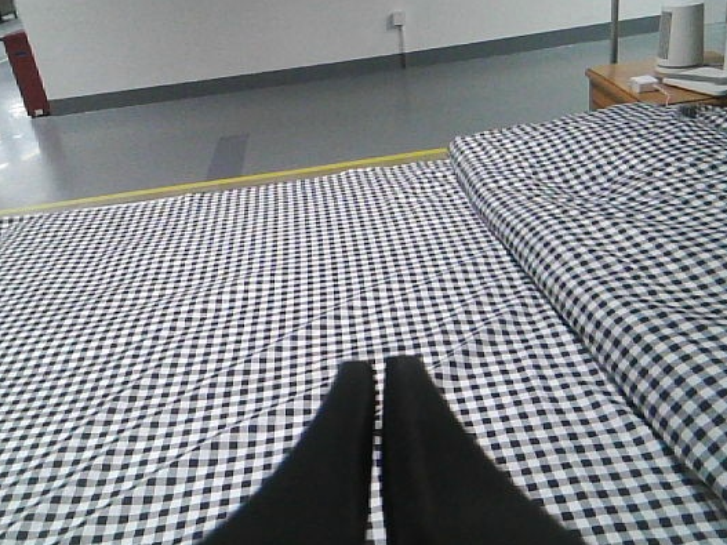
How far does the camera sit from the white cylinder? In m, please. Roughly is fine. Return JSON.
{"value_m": 1.9}
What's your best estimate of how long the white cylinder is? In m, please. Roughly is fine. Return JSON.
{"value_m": 0.2}
